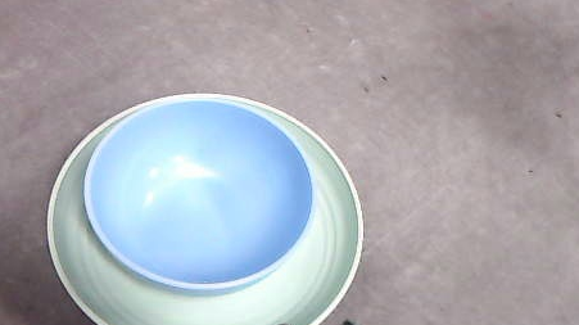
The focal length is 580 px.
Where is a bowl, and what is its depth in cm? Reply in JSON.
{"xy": [199, 186], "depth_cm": 41.7}
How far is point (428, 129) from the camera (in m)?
0.492
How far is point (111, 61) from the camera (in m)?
0.464
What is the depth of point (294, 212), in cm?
38.7
